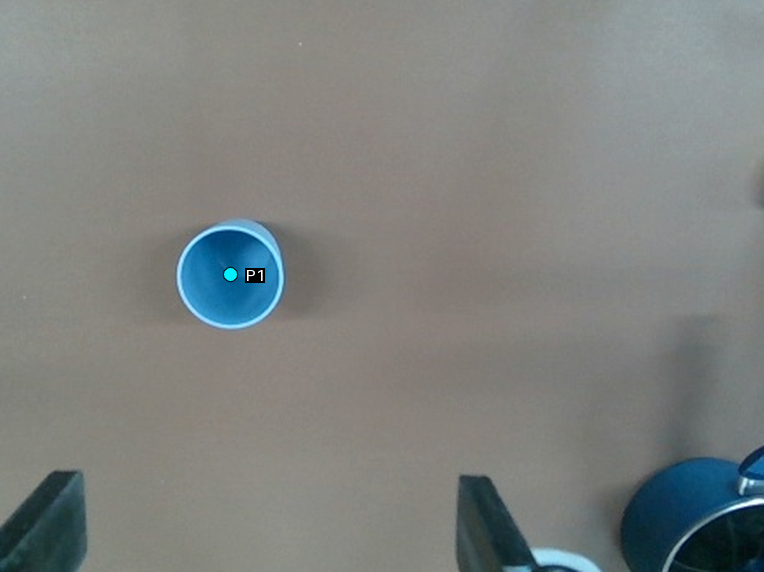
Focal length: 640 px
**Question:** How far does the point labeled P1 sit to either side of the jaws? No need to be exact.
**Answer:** Just about 64 millimetres left.

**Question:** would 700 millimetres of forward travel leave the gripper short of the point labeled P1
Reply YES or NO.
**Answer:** NO

